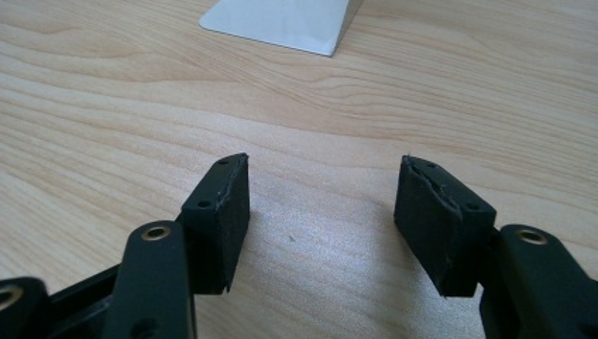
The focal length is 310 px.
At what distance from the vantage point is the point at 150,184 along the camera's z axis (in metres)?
0.114

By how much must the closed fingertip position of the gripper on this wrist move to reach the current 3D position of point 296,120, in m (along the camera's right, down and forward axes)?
(-0.010, -0.028, 0.022)

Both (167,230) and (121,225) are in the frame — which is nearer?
(167,230)

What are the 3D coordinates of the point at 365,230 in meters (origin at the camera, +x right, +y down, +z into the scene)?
(0.023, 0.021, 0.105)

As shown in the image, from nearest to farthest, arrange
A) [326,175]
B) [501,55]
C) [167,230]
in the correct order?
[167,230] → [326,175] → [501,55]

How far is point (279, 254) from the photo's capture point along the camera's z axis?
0.326ft

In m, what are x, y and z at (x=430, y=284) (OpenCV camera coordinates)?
(0.041, 0.036, 0.094)

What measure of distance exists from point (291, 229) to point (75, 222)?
7.5 centimetres

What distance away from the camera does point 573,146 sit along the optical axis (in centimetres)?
12.8

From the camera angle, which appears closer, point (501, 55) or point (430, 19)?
point (501, 55)

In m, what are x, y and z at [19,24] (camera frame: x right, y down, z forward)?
(-0.162, -0.084, 0.177)

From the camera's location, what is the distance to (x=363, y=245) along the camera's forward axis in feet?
0.334

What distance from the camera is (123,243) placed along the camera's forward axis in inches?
3.98

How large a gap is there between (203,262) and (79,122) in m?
0.106

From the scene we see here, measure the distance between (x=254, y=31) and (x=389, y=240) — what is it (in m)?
0.137

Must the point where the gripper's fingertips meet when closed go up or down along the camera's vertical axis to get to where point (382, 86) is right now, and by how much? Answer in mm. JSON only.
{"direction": "up", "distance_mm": 46}

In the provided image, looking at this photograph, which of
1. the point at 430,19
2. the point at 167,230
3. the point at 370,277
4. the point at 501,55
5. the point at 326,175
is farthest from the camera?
the point at 430,19

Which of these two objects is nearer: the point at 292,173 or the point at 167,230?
the point at 167,230

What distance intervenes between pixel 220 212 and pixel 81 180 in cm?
8.1

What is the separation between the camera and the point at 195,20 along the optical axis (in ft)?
0.597

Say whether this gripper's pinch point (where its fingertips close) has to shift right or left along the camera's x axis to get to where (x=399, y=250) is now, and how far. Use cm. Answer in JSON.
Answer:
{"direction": "right", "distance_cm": 2.4}

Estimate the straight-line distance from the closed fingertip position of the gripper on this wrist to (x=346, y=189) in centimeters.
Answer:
0.9

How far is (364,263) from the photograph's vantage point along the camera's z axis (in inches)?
3.86

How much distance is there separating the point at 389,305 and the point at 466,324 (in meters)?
0.022

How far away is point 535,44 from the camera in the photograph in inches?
6.74

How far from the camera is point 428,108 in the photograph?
140 mm
